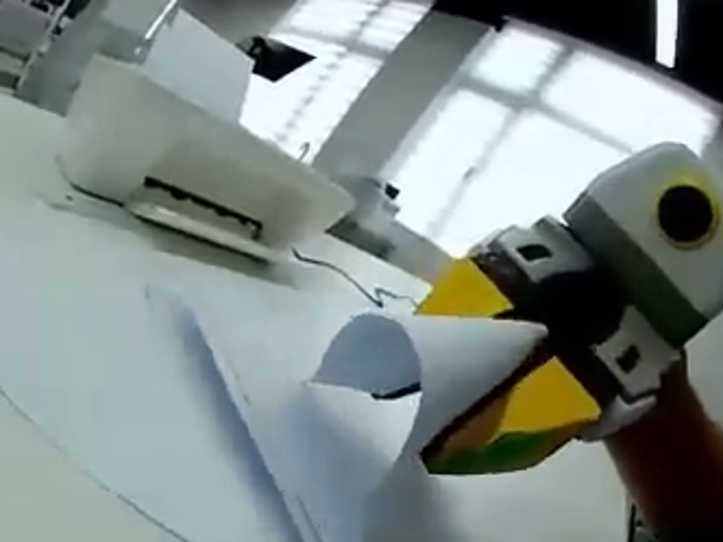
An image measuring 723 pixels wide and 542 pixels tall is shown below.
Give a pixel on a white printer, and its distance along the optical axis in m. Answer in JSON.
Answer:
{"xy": [186, 155], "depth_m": 0.528}

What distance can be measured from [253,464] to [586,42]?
3.248m

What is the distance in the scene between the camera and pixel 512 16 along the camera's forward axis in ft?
9.433

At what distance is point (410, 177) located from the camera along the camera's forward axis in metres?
3.049

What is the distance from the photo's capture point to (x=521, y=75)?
2821 millimetres

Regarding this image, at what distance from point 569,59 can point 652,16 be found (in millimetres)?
675

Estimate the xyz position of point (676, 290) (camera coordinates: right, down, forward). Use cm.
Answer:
(12.0, 0.3, 14.7)

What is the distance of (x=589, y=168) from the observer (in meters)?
2.455

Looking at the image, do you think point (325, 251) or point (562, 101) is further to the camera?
point (562, 101)

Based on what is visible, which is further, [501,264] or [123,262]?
[123,262]

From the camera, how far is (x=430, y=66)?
125.03 inches

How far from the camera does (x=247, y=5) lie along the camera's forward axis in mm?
4754

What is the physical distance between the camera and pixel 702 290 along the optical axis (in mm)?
141

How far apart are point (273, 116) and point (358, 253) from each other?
282.1cm

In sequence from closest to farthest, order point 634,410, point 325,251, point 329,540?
1. point 634,410
2. point 329,540
3. point 325,251

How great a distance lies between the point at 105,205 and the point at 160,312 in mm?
235

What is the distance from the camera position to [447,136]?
2.982 meters

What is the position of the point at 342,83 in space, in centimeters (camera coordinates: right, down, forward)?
(-20.6, -154.5, 357.5)
